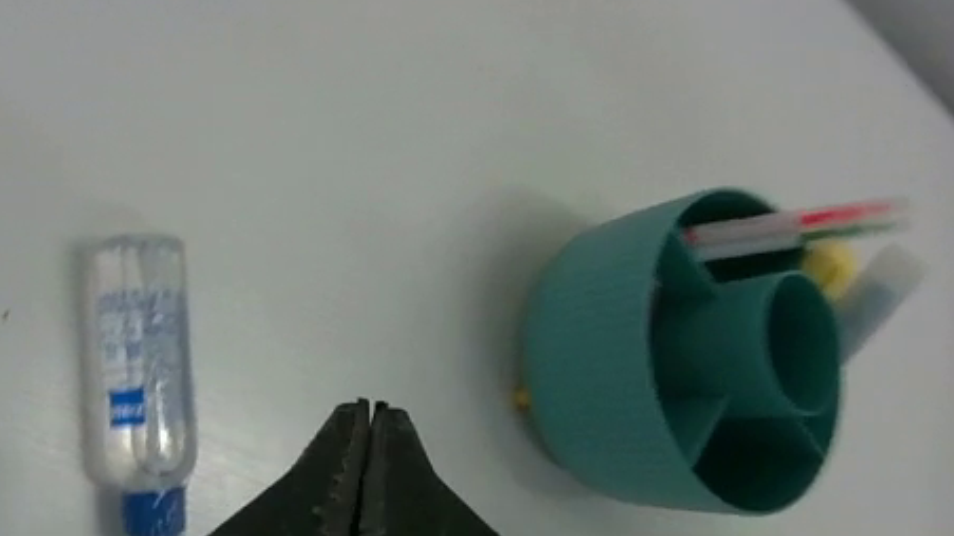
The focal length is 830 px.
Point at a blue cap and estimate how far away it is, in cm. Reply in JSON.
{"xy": [155, 520], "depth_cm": 28.6}
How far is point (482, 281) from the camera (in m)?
0.407
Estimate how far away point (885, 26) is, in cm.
73.0
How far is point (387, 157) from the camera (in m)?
0.387
